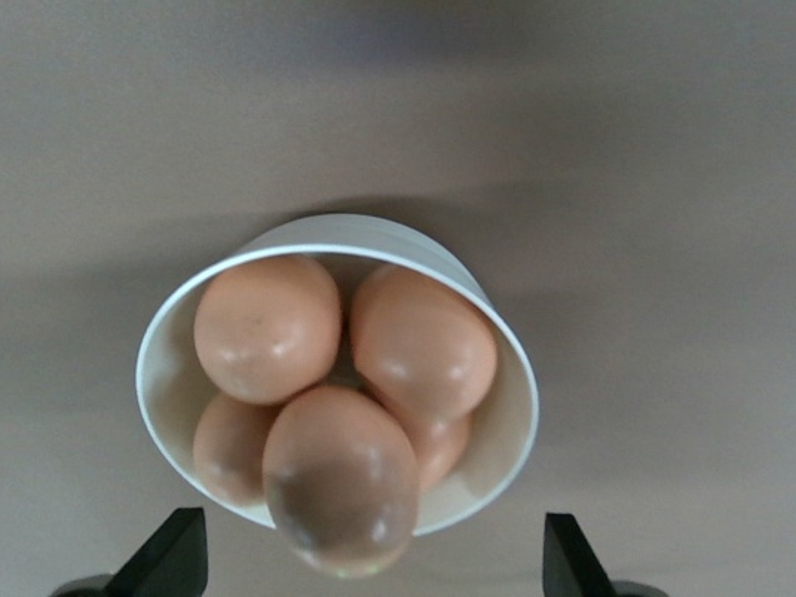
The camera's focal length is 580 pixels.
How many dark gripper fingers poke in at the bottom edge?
Two gripper fingers
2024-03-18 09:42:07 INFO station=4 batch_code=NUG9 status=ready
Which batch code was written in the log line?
The batch code in the log is NUG9.
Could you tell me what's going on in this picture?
A white cup-like container filled with brown eggs sits on a plain greyish surface, with dark gripper tips showing at the bottom edge.
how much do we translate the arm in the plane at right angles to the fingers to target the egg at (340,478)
0.9 centimetres left; 1.9 centimetres up
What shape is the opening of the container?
The container's opening is round.
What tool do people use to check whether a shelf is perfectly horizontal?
A spirit level
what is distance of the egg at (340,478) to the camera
about 14.9 centimetres
